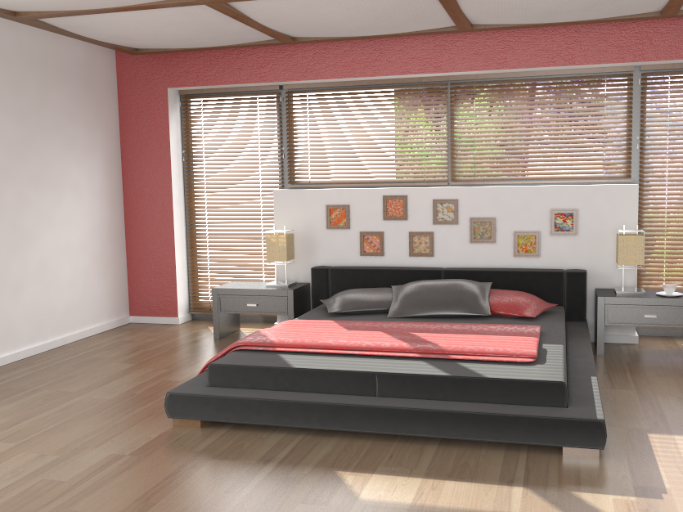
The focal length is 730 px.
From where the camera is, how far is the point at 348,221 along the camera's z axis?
5962 millimetres

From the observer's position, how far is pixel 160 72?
6.43 meters

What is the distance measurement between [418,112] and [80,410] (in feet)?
11.4

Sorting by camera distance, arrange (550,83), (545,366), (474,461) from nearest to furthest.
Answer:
(474,461)
(545,366)
(550,83)

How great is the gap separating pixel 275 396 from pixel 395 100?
319cm

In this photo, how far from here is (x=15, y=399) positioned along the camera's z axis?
174 inches

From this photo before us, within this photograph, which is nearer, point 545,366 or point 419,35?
point 545,366

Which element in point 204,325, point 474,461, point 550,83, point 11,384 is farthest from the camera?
point 204,325

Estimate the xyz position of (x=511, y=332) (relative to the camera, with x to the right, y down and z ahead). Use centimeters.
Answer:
(102, 46, 433)

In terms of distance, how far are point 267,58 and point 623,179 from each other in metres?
3.06

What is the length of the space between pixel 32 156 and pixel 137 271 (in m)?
1.53

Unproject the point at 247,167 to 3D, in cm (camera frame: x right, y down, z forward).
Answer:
(-83, -79, 648)

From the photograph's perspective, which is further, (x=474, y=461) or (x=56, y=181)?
(x=56, y=181)

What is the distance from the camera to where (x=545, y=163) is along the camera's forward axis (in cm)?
575

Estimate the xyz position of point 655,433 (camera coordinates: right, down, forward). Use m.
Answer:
(1.55, 0.87, 3.51)

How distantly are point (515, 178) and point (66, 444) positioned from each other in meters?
3.85

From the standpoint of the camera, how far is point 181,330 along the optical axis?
6334 millimetres

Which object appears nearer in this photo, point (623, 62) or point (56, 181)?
point (623, 62)

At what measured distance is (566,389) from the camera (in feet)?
11.0

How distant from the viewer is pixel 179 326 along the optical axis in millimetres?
6516

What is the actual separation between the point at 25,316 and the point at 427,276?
3.03 m

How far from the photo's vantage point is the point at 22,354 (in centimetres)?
544

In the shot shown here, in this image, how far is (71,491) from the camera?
3.05 m
